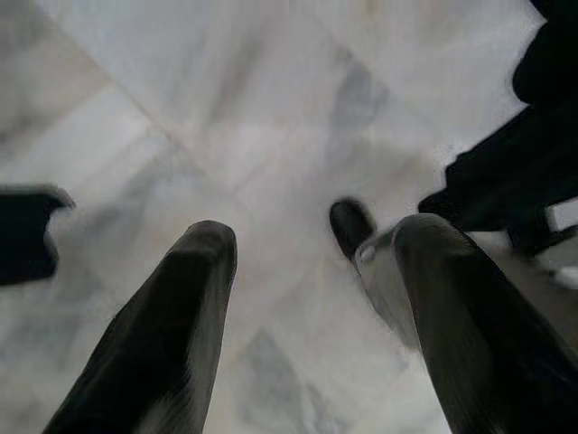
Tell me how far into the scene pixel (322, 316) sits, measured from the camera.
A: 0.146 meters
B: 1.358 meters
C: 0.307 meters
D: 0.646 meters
D
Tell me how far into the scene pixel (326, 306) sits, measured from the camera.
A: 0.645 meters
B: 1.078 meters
A
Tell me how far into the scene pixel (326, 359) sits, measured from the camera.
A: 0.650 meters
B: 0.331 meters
A
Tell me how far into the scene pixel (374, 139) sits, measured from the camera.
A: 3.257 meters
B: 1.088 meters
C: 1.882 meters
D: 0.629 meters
D
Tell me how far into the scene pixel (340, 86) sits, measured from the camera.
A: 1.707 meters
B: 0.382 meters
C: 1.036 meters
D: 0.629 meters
D
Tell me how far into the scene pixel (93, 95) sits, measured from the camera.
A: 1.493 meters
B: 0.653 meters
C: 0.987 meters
B
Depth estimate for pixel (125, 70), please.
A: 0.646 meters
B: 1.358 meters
A
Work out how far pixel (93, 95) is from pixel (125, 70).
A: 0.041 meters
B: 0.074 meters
B
